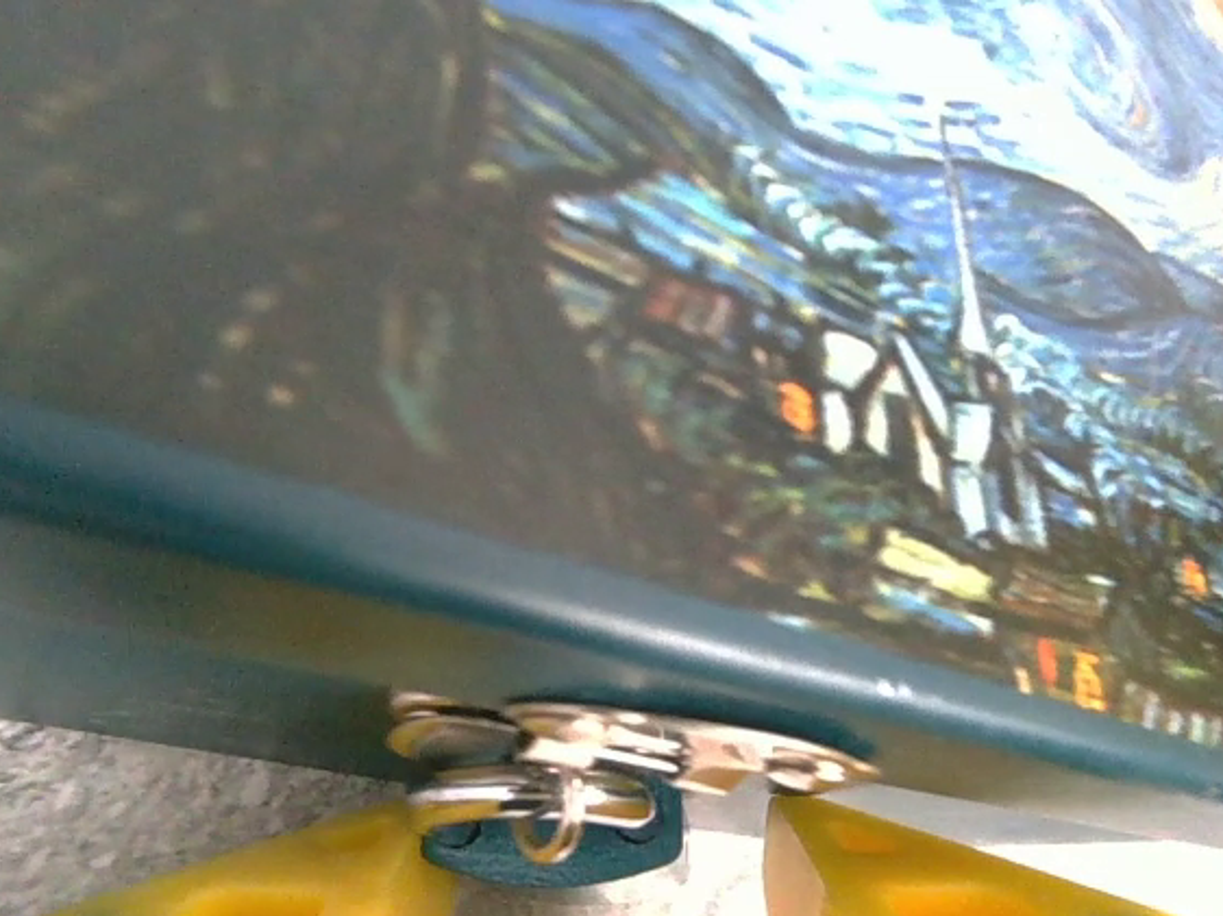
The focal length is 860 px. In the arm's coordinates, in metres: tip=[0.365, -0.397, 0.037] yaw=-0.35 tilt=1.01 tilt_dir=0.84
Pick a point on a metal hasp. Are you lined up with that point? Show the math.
Metal hasp: at (558, 766)
Going straight down, the gripper lands at: (598, 838)
Gap right in the picture ≈ -0.019 m
Gap up in the picture ≈ 0.003 m
Picture right, in the arm's axes = (cos(yaw), sin(yaw)) = (cos(-0.35), sin(-0.35)) = (0.939, -0.343)
Picture up, in the arm's axes = (-sin(yaw), cos(yaw)) = (0.343, 0.939)
Move = gap right · picture right + gap up · picture up = -0.019 · (0.939, -0.343) + 0.003 · (0.343, 0.939) = (-0.017, 0.009) m
Target = tip + move = (0.365, -0.397) + (-0.017, 0.009) = (0.348, -0.388) m
Distance to move = √((-0.017)² + 0.009²) = 0.019 m
Lined up (within 0.02 m)? 0.019 < 0.02, so yes
